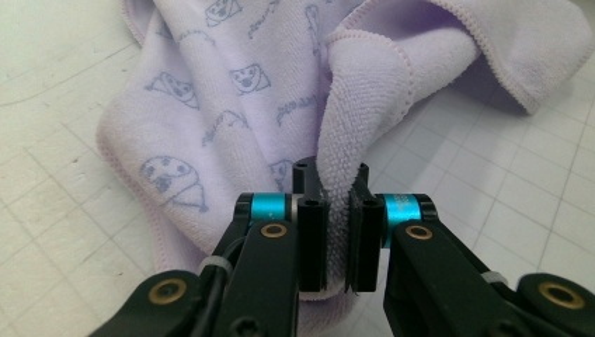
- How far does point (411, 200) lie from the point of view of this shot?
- ~8.4 cm.
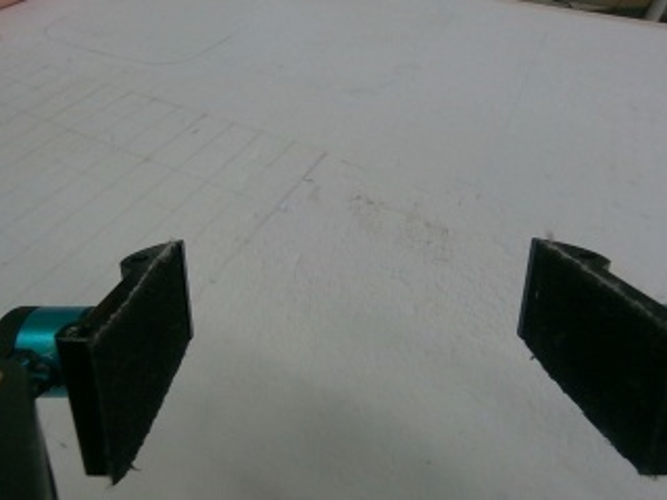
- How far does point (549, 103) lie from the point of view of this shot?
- ~27.1 cm.
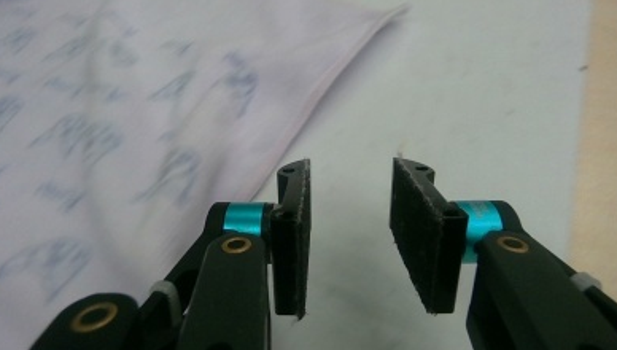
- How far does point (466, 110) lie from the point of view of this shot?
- ~16.1 cm.
